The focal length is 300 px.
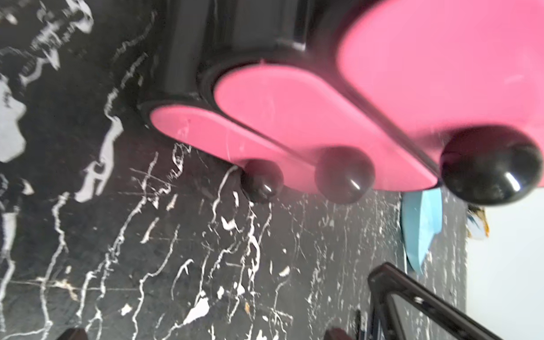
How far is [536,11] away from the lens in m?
0.09

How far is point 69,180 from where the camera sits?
14.4cm

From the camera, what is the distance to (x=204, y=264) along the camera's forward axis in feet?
0.69

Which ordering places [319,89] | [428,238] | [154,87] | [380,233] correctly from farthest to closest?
1. [428,238]
2. [380,233]
3. [154,87]
4. [319,89]

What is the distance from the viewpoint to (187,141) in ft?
0.60

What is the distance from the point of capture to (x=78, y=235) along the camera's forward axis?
14.5 cm

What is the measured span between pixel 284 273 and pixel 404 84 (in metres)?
0.21

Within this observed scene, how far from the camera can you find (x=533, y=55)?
3.81 inches

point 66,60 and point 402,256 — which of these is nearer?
point 66,60

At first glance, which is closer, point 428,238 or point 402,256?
point 402,256

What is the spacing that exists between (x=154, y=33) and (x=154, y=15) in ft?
0.04

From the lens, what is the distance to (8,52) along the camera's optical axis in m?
0.13

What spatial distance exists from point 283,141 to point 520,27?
0.10 m

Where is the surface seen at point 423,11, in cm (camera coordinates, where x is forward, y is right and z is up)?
(8.6, 3.7, 3.7)

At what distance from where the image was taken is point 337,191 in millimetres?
173

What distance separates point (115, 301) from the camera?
0.16 meters

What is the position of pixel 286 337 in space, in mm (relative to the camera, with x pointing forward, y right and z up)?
(275, 10, -141)

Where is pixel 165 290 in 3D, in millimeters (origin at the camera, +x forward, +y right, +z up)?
(184, -70, -74)

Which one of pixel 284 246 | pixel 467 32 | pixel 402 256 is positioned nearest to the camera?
pixel 467 32

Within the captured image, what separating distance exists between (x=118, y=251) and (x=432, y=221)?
555 mm

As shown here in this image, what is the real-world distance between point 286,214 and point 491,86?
197 mm

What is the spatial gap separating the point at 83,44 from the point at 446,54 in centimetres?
17.1
